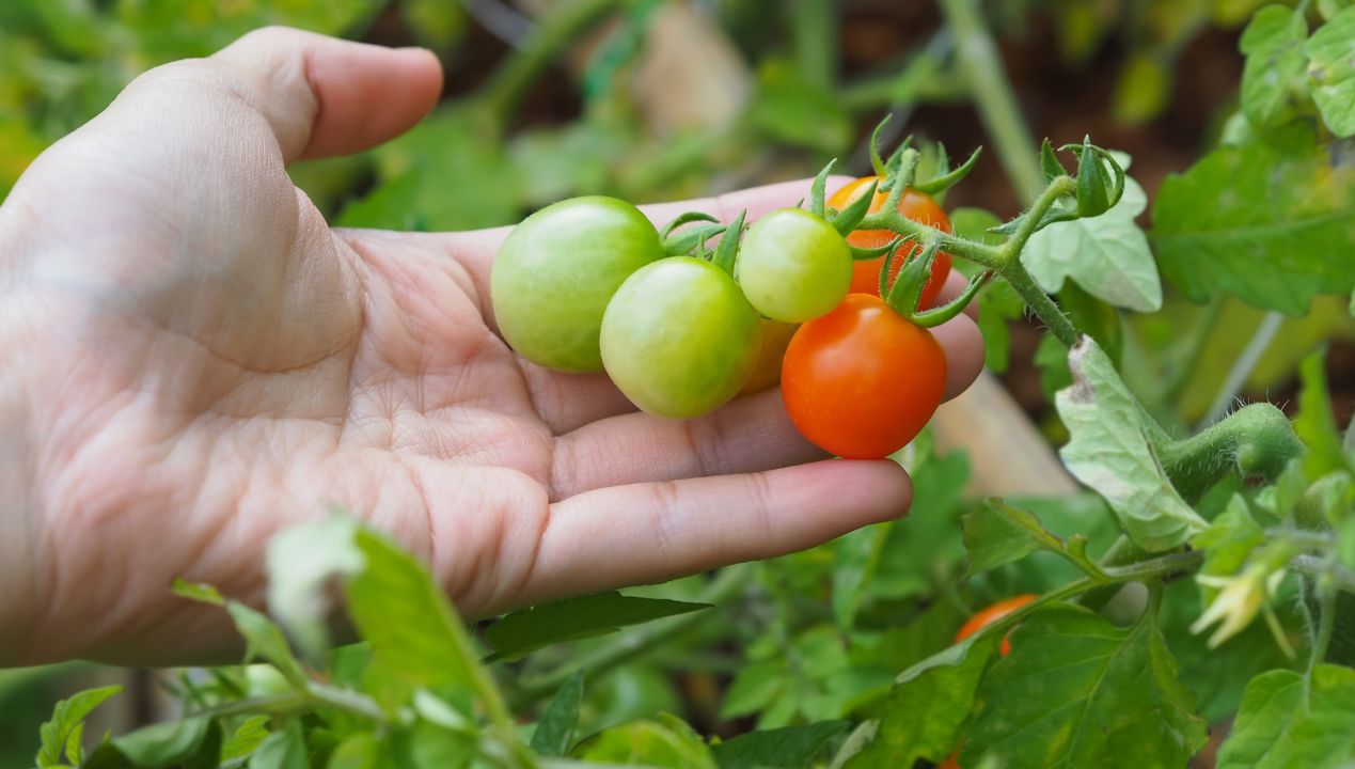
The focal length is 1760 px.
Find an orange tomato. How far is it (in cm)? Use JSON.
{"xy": [884, 236], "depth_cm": 27.9}
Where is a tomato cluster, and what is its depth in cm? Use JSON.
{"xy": [730, 316], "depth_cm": 26.8}
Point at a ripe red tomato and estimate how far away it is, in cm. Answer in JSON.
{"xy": [862, 378], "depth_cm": 26.1}
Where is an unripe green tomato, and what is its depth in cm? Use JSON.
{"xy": [568, 277], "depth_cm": 28.2}
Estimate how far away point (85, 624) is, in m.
0.258
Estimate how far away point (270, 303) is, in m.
0.290
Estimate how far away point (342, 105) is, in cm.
32.7
